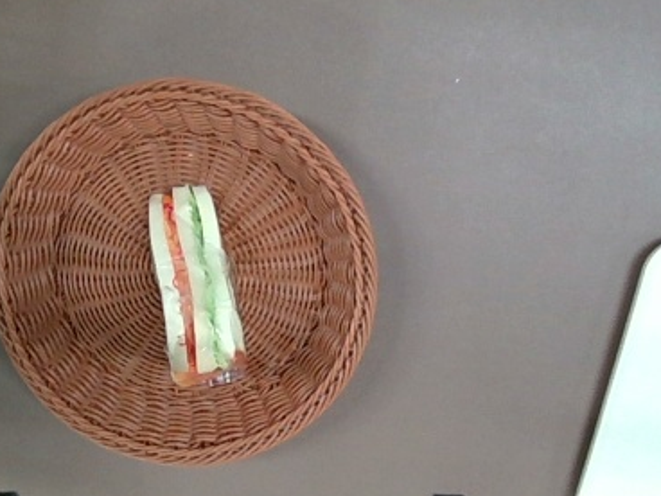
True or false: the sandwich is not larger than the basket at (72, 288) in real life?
true

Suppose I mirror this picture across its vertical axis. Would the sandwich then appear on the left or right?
right

